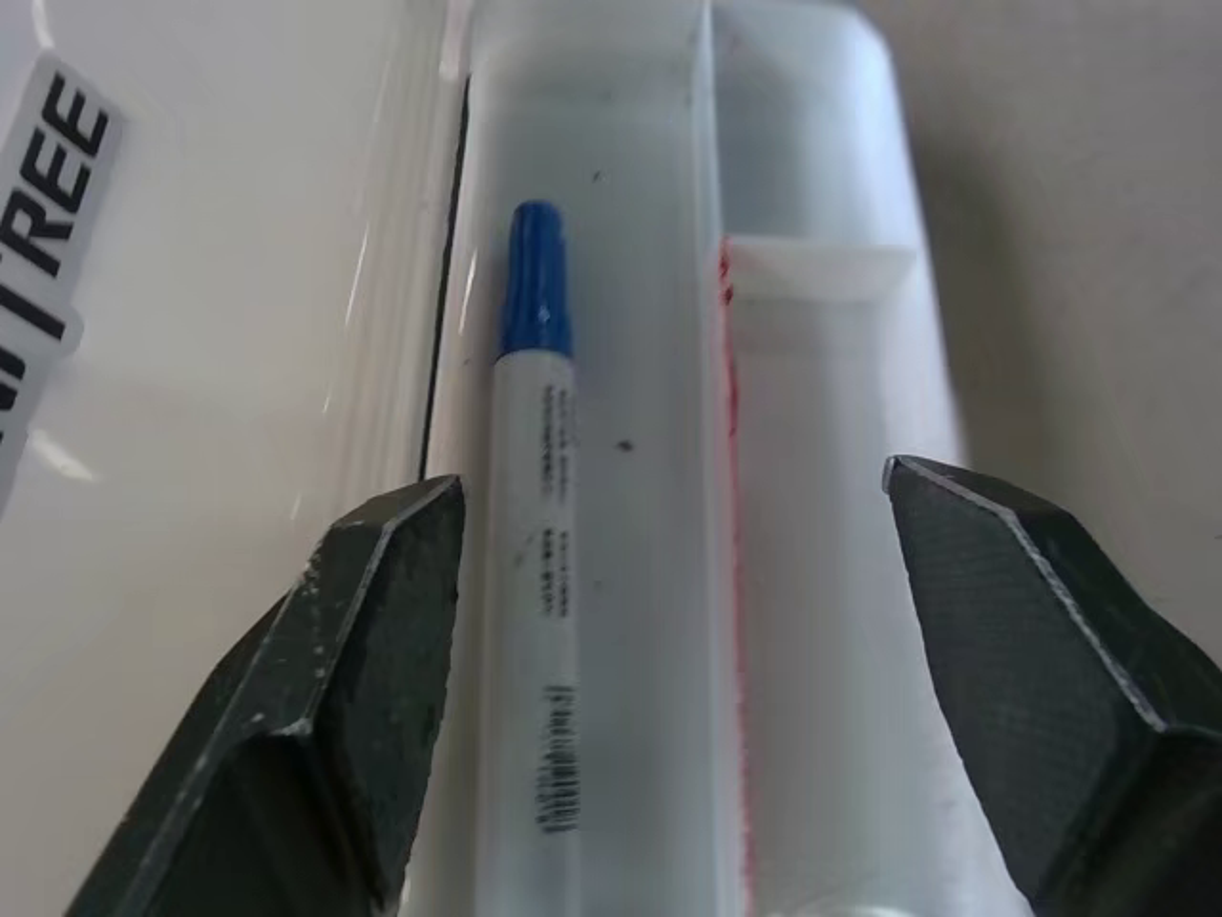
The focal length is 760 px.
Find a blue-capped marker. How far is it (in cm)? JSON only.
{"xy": [527, 877], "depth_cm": 9.0}
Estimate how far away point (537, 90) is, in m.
0.158
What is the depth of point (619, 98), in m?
0.162
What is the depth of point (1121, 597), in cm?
6.5
